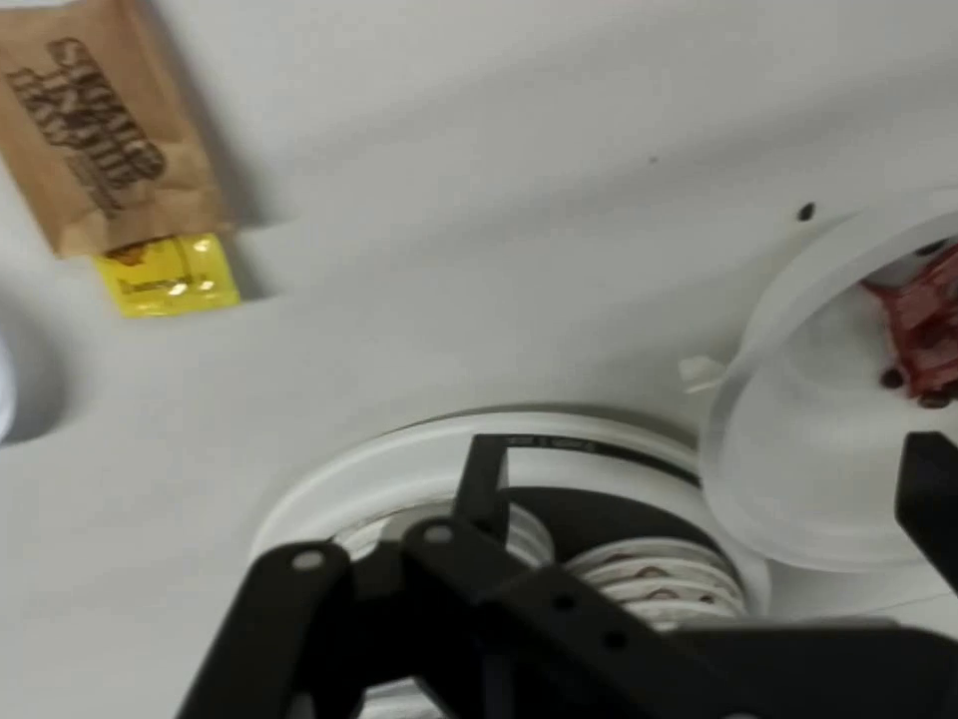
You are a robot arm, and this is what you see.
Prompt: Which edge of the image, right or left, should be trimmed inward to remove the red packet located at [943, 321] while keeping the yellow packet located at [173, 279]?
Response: right

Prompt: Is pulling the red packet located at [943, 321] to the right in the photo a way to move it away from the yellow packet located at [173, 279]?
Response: yes

